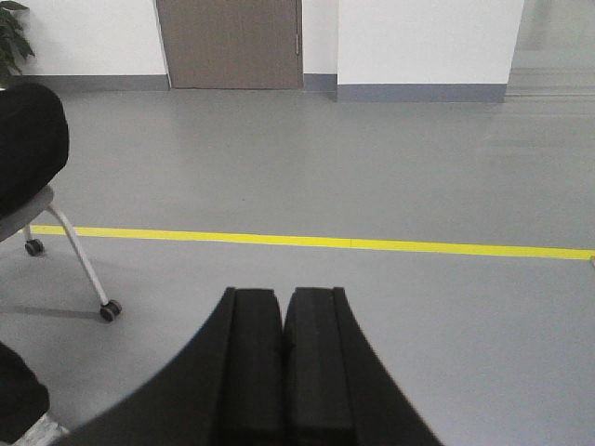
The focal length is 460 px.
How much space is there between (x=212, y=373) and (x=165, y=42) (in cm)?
328.8

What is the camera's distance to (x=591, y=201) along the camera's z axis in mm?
1753

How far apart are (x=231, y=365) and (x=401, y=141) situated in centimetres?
230.9

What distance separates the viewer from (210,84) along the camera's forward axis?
3.202 metres

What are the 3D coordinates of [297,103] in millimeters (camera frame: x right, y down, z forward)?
(67, -617, 2875)

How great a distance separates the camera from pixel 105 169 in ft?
7.316

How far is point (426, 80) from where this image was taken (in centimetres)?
270.8

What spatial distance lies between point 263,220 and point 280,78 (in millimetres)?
1598

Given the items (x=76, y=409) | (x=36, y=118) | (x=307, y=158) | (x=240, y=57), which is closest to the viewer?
(x=36, y=118)

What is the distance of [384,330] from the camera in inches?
49.92

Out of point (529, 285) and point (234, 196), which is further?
point (234, 196)

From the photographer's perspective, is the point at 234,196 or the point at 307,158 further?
the point at 307,158

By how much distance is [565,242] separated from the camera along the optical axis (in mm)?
1551

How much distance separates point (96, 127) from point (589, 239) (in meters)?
2.487

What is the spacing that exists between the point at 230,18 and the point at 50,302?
2.140m

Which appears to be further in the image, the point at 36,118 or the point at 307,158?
the point at 307,158

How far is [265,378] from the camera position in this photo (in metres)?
0.099

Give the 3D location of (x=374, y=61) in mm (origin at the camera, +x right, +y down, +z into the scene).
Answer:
(514, -823, 2702)

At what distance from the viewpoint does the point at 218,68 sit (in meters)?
3.131

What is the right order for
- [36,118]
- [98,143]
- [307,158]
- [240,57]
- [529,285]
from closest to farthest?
[36,118]
[529,285]
[307,158]
[98,143]
[240,57]

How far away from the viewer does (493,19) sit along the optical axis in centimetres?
249.6

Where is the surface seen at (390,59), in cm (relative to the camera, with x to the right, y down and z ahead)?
(60.2, -82.8, 268.5)

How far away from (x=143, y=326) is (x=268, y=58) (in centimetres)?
216.7
